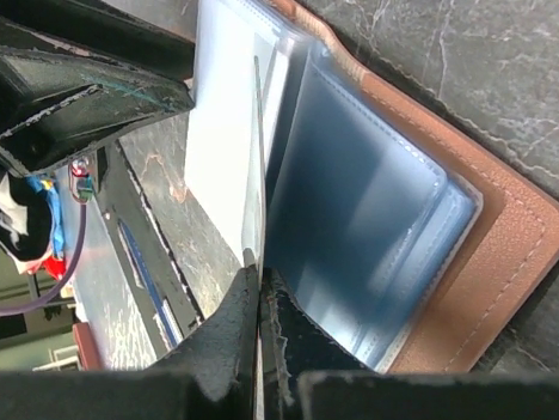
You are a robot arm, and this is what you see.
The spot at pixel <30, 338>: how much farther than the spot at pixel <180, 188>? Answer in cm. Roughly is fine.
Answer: 541 cm
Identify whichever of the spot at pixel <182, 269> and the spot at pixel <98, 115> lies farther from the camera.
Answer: the spot at pixel <182, 269>
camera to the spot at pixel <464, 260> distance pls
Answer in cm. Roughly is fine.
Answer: 11 cm
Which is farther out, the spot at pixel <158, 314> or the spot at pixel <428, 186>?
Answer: the spot at pixel <158, 314>
